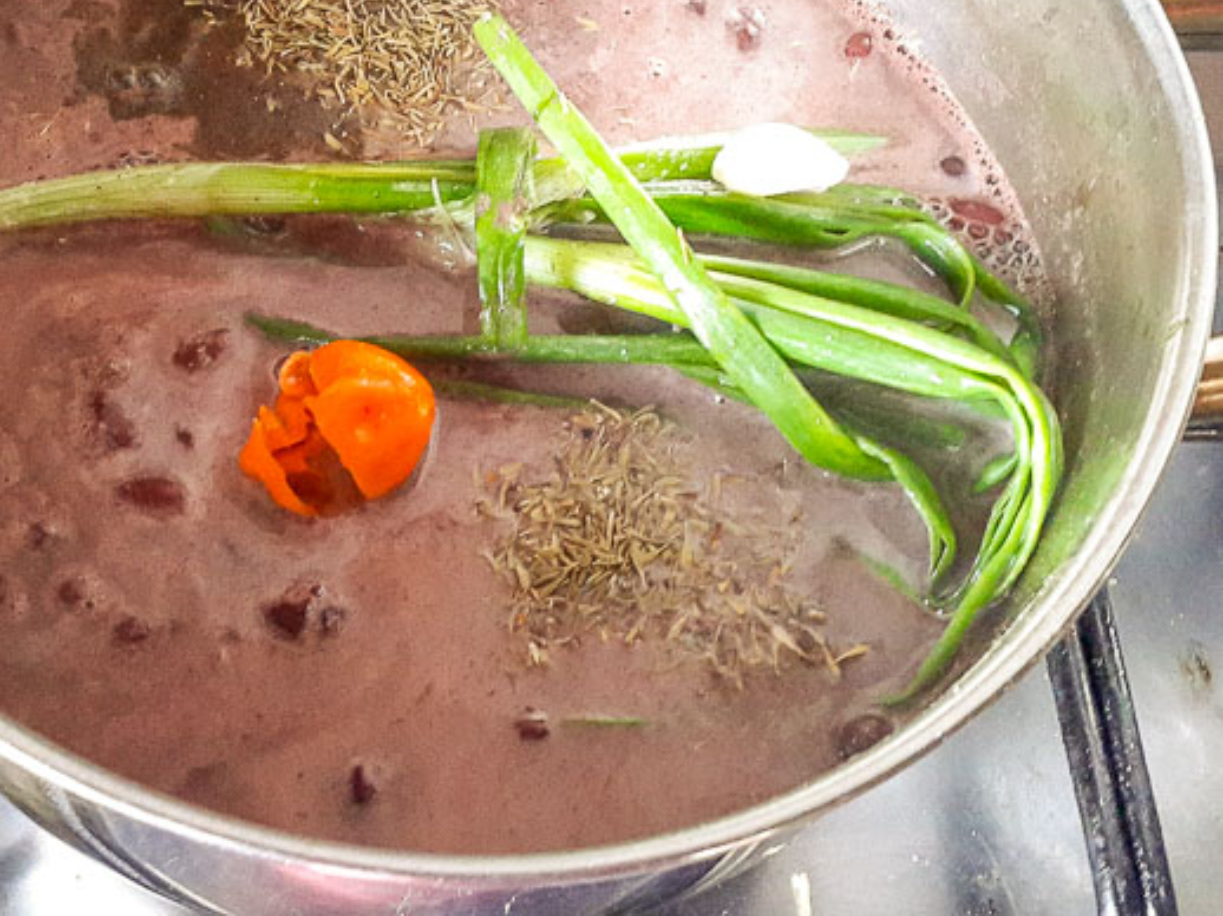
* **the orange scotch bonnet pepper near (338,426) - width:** 0.040 meters.
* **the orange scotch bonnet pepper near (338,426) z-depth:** 0.446 meters.
